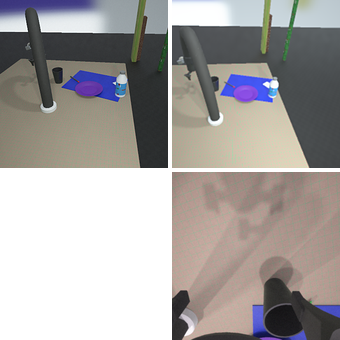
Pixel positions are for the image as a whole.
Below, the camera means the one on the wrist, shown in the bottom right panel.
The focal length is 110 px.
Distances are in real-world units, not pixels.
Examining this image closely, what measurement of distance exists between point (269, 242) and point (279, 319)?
0.167 metres

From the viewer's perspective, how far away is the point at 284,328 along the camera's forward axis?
0.696 ft

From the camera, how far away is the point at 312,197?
222mm

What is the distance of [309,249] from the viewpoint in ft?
0.839

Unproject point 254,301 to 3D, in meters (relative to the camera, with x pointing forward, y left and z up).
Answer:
(0.298, 0.004, -0.127)

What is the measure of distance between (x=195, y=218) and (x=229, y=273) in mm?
150

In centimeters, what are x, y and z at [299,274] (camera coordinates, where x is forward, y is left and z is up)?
(27.5, -10.9, -4.6)

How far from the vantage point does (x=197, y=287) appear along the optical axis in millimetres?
280

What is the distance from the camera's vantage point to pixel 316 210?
23.0cm

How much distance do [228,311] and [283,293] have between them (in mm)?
191

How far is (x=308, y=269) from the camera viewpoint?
272mm

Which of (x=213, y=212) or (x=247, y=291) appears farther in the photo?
(x=247, y=291)

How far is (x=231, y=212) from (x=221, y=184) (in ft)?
0.181

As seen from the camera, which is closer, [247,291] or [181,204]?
[181,204]

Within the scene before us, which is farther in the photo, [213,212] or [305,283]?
[305,283]

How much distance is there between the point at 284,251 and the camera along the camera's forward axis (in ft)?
0.839

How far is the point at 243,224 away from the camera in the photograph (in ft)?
0.767
